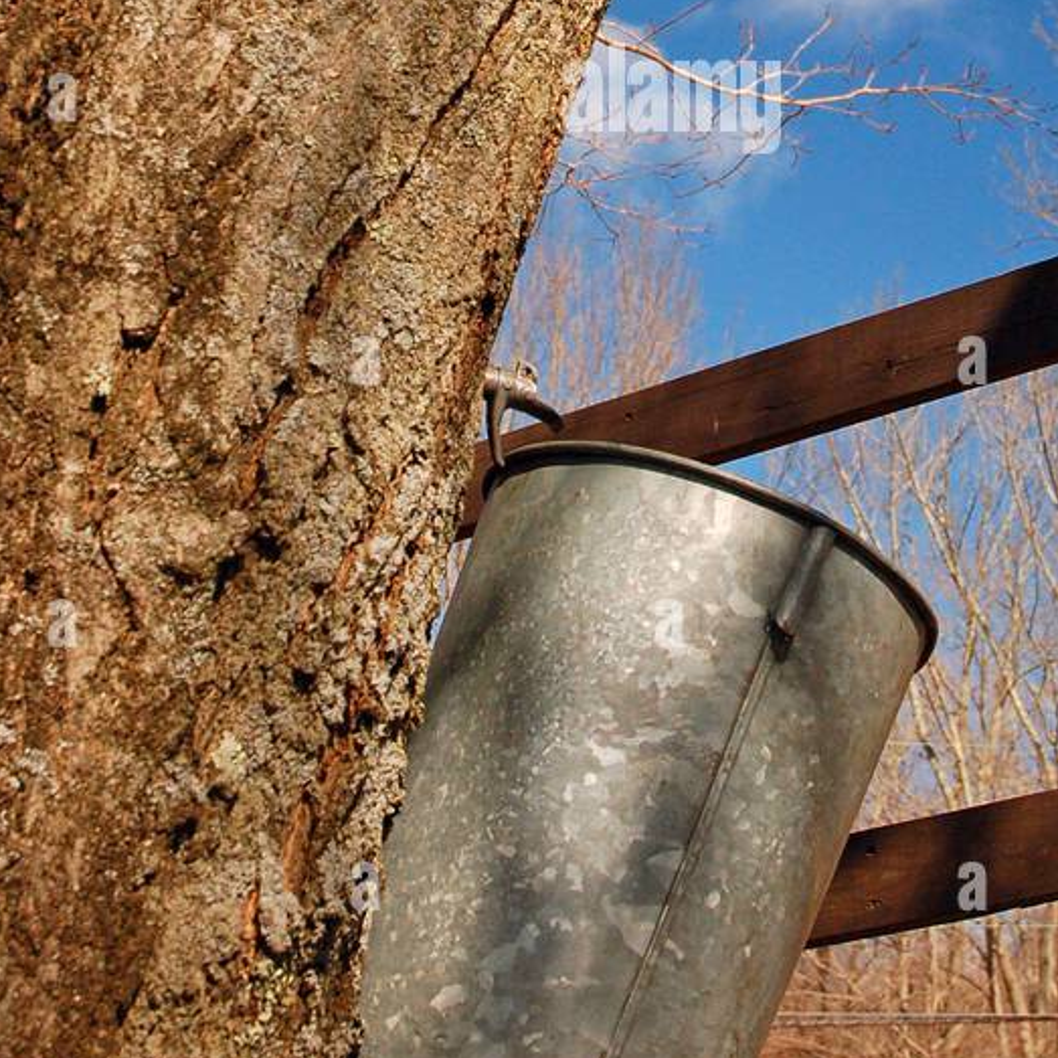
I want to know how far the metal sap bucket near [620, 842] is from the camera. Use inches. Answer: 37.5 in
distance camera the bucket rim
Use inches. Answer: 39.6 in
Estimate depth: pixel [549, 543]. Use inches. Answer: 40.2 in
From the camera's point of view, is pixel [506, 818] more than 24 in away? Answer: yes
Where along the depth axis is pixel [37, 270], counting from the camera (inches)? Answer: 23.0 in
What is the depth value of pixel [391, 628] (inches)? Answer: 24.3 in
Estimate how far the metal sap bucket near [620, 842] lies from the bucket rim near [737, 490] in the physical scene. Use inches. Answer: 5.8 in
